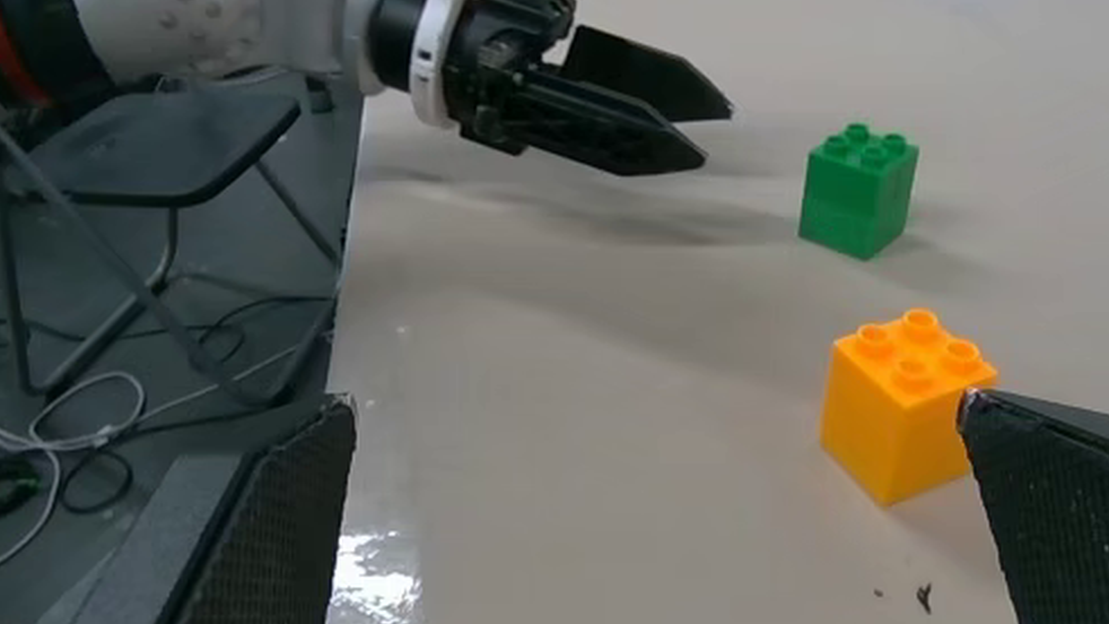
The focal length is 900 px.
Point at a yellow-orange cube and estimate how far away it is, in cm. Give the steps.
Position in the image: (900, 403)
Edges: (841, 467), (968, 341)
Size in pixels = √((968 - 841)² + (467 - 341)²) = 179 px
Real size ≈ 4.8 cm
Depth = focal length × real size / size in pixels = 900 × 4.8 / 179 = 24.1 cm
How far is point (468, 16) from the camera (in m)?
0.336
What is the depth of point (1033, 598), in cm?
8.7
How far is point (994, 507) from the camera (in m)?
0.094
